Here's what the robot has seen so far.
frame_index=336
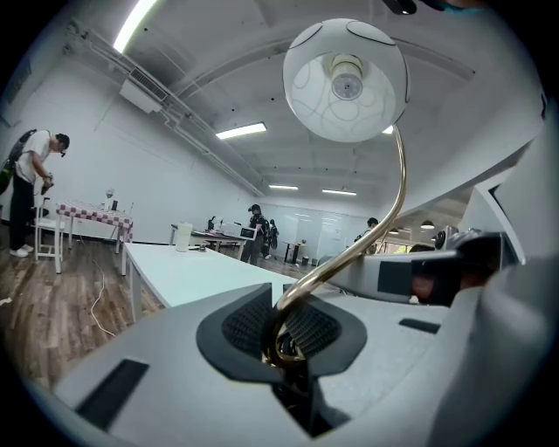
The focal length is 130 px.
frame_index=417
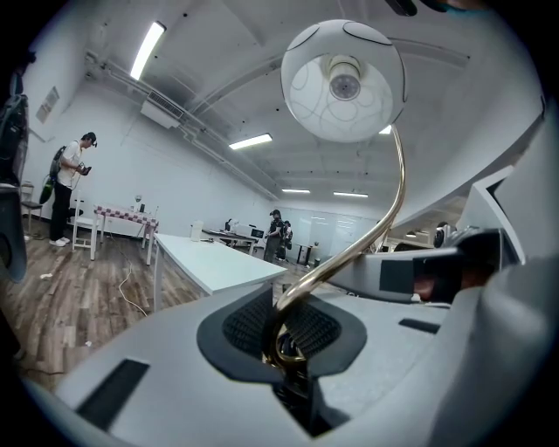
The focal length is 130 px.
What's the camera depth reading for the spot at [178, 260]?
Somewhere near 0.50 m.

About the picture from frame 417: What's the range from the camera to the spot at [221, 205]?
Close to 4.16 m.

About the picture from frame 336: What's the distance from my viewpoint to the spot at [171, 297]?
About 0.27 m from the camera.

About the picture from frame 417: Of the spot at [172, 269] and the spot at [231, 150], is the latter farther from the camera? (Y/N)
Y

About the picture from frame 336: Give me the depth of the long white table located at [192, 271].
Approximately 0.49 m.

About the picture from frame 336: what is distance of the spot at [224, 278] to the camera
About 0.52 m.

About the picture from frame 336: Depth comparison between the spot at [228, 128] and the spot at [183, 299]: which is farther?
the spot at [228, 128]

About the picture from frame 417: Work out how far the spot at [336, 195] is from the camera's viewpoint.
Looks like 5.38 m.

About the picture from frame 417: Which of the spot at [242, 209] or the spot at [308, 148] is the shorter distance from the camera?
That's the spot at [308, 148].

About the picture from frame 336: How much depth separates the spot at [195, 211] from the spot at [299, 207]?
2.27 m, approximately.

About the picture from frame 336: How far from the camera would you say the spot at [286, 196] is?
Close to 5.90 m.

